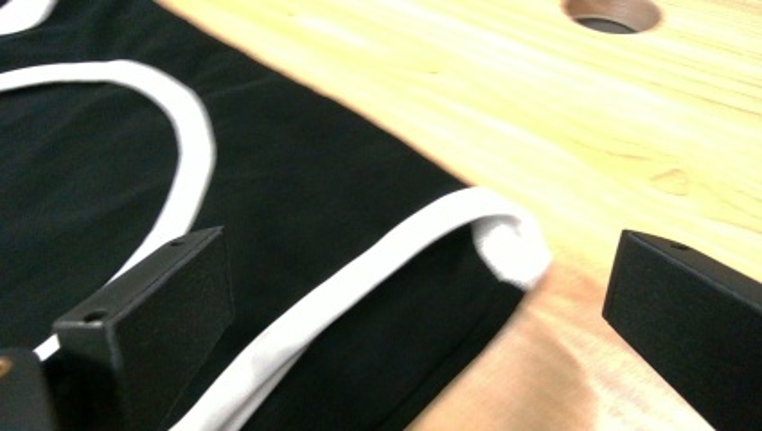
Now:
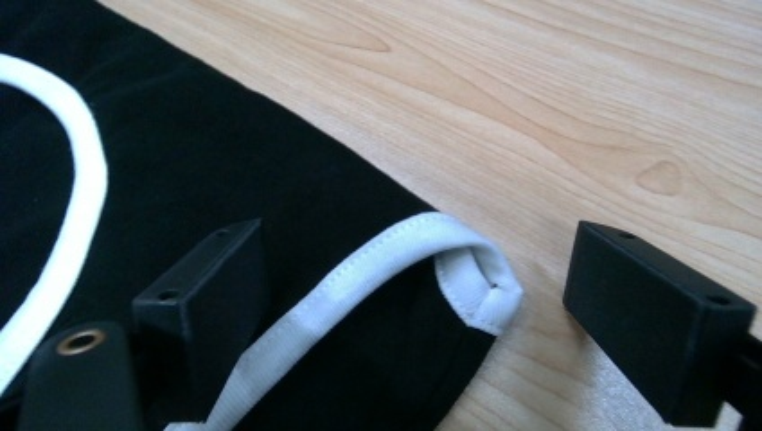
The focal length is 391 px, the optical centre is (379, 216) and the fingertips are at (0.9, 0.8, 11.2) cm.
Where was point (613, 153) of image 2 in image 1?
[631, 161]
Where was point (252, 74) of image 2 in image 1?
[326, 85]
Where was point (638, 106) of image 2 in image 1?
[654, 125]
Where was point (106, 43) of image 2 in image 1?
[208, 58]
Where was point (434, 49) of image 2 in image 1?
[478, 74]
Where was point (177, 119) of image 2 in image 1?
[264, 117]
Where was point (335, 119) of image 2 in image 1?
[393, 122]
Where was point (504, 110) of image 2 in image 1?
[536, 123]
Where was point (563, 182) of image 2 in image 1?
[587, 181]
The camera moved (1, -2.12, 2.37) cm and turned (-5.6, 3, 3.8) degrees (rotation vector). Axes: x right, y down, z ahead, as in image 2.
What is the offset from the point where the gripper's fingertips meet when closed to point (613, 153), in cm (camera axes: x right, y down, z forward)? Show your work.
In image 1: (631, 161)
Lens distortion: small
Corrected for the turn = (631, 161) rotated by (5.6, -3, -3.8) degrees = (602, 108)
Shift in y = 108 - 153 = -45 px
Pixels from centre = 108 - 216 = -108 px
Depth = (focal length · move down - pixels from centre · move ahead) / shift = (391 · (-2.12) - (-108) · 2.37) / (-45) = (-828.92 - (-255.96)) / (-45) = -572.96 / (-45) = 12.7 cm
Right of the camera = (x - centre x) · depth / focal length = (613 - 379) · 12.7 / 391 = 7.6 cm
Down from the camera = (y - centre y) · depth / focal length = (153 - 216) · 12.7 / 391 = -2.0 cm
From the fingertips = (right, down, depth) - fingertips = (7.6, -2.0, 12.7) - (0.9, 0.8, 11.2) = (6.7, -2.8, 1.5) cm
Between the fingers? no
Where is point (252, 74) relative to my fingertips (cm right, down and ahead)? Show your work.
In image 1: (326, 85)
Lens distortion: small
Corrected for the turn = (326, 85) rotated by (5.6, -3, -3.8) degrees = (292, 44)
Shift in x = 292 - 252 = 40 px
Pixels from centre = 292 - 379 = -87 px
Depth = (focal length · move right - pixels from centre · move ahead) / shift = (391 · 1 - (-87) · 2.37) / 40 = (391 - (-206.19)) / 40 = 597.19 / 40 = 14.9 cm
Right of the camera = (x - centre x) · depth / focal length = (252 - 379) · 14.9 / 391 = -4.8 cm
Down from the camera = (y - centre y) · depth / focal length = (74 - 216) · 14.9 / 391 = -5.4 cm
From the fingertips = (right, down, depth) - fingertips = (-4.8, -5.4, 14.9) - (0.9, 0.8, 11.2) = (-5.7, -6.2, 3.7) cm
Between the fingers? no
